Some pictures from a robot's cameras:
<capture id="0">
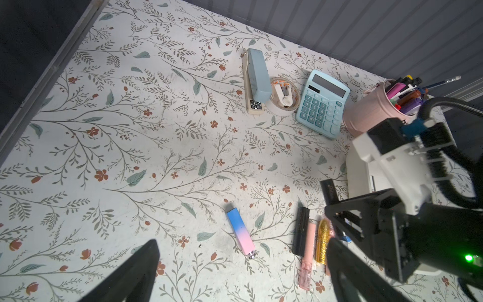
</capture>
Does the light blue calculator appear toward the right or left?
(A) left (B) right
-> B
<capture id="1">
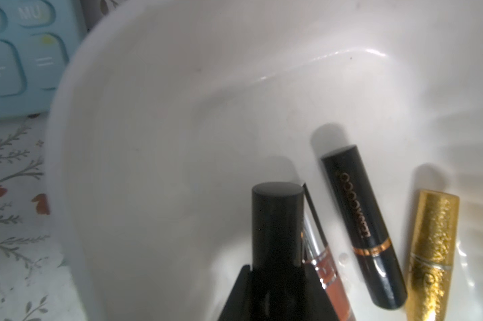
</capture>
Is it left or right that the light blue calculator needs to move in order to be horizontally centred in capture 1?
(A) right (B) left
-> A
